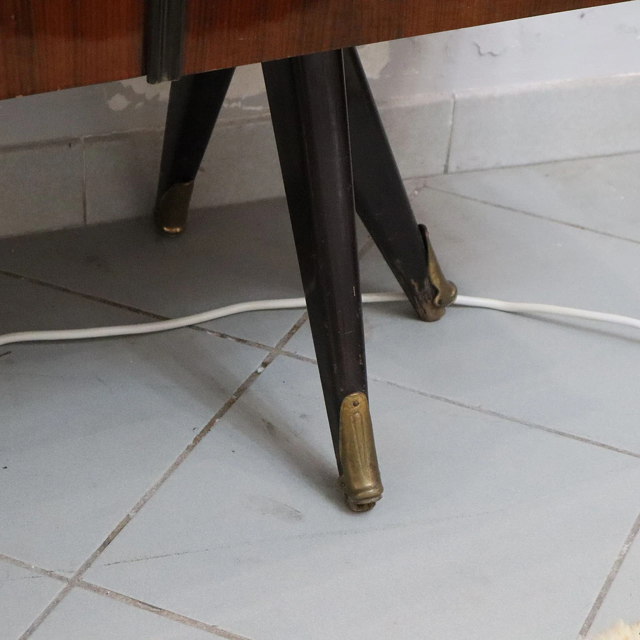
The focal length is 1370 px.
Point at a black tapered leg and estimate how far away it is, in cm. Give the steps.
Location: (326, 249)
Edge pixels: (301, 57), (361, 508)
Apparent span = sqrt((361 - 301)^2 + (508 - 57)^2) = 455 px
Physical span ≈ 29.0 cm
Distance from the camera = focal length * physical span / apparent span = 1370 * 29.0 / 455 = 87.3 cm
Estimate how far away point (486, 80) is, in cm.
125.2
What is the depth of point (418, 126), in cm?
124.5
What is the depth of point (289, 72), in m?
0.839
